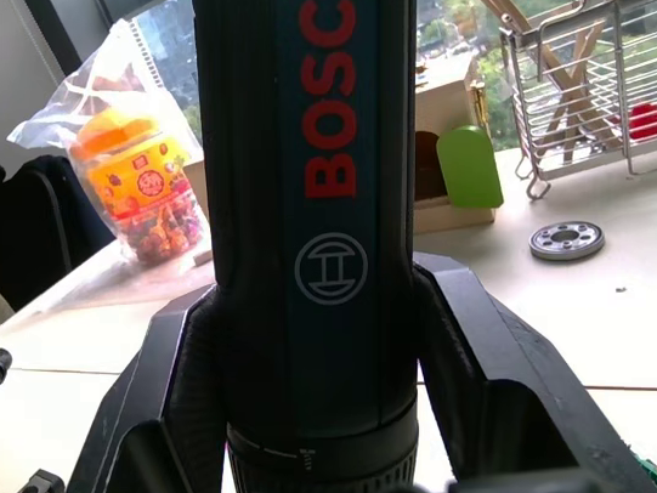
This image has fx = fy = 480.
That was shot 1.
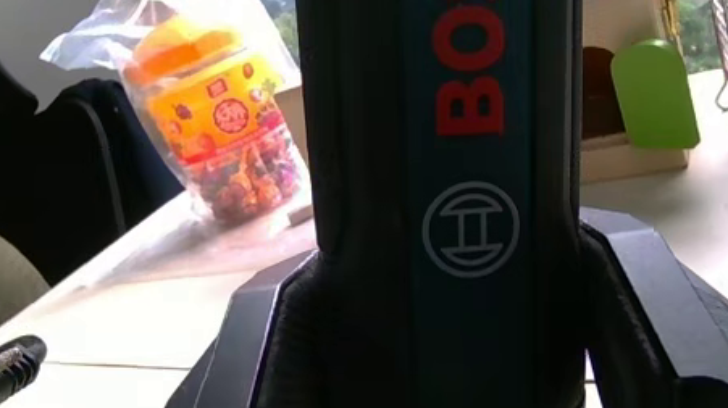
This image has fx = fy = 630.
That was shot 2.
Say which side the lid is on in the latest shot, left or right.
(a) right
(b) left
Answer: (b)
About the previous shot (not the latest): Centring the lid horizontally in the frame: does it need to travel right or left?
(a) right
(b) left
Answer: (a)
